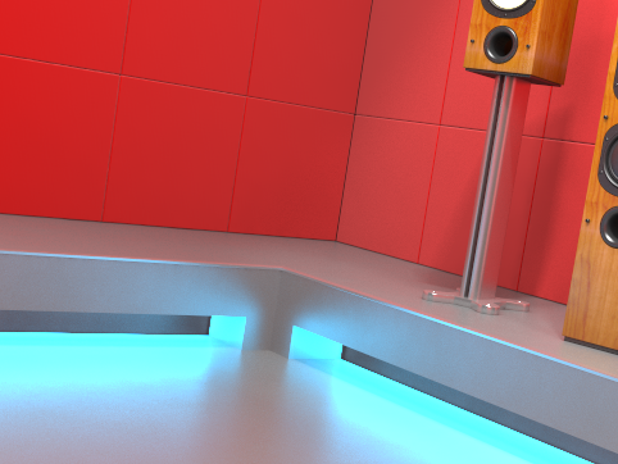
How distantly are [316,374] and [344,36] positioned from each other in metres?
1.66

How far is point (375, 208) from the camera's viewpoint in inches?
169

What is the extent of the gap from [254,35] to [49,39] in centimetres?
77

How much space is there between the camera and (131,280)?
10.1 ft

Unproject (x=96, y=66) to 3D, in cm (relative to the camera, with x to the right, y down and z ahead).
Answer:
(-70, -55, 379)

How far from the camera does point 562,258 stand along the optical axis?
3516 mm

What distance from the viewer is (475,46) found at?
3.07 m

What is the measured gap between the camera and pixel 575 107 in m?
3.52

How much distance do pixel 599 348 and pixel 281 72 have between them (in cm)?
191

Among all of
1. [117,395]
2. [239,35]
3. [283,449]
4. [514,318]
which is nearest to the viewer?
[283,449]

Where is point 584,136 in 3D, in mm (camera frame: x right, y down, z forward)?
(846, -293, 3481)

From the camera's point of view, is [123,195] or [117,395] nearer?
[117,395]

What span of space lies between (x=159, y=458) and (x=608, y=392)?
36.8 inches

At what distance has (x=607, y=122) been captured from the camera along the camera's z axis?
8.85 feet

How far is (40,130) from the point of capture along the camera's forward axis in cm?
371

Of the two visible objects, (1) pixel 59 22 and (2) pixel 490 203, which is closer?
(2) pixel 490 203

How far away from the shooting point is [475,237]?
10.2 ft

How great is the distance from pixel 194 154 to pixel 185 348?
1.01 m

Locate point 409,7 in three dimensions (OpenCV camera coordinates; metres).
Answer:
(0.37, -0.83, 4.20)

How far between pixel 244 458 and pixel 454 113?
2013 millimetres

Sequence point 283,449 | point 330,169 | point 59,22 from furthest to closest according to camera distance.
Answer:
point 330,169, point 59,22, point 283,449

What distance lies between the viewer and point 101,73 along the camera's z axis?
3.80m

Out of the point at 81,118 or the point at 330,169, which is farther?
the point at 330,169
